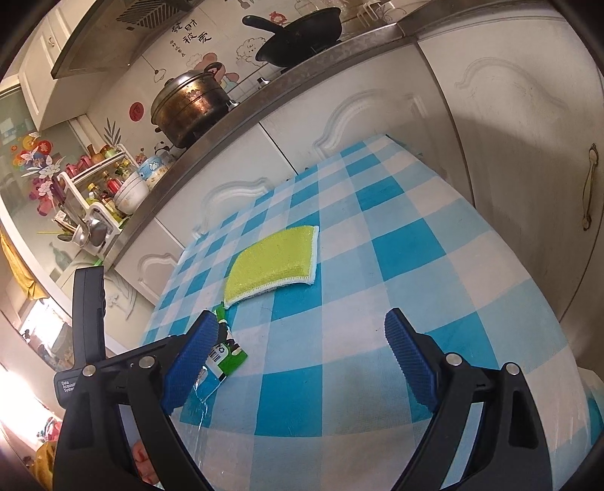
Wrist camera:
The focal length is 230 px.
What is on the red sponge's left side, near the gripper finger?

The sponge-like pad is yellow-green, not red, and a green and clear plastic item lies to its left.

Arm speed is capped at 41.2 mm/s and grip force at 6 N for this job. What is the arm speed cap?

41.2 mm/s

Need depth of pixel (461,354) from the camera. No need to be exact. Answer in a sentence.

The range from the camera to pixel (461,354) is 10 centimeters.

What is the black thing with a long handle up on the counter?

It is a frying pan or wok.

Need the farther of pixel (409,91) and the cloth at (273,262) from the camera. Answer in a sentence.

Checking pixel (409,91) against the cloth at (273,262), the farther from the camera turns out to be pixel (409,91).

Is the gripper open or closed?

It's open.

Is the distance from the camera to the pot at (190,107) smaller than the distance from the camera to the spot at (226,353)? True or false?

false

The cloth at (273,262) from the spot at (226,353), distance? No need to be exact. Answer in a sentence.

The direct distance between the cloth at (273,262) and the spot at (226,353) works out to 11 centimeters.

